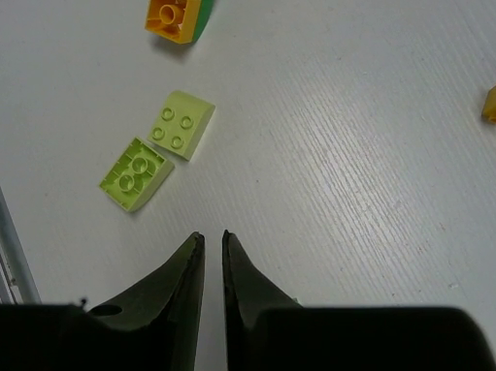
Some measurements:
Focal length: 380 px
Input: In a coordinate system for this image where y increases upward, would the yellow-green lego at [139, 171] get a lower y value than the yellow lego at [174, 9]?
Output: yes
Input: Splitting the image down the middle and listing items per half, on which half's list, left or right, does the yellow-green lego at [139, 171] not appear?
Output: right
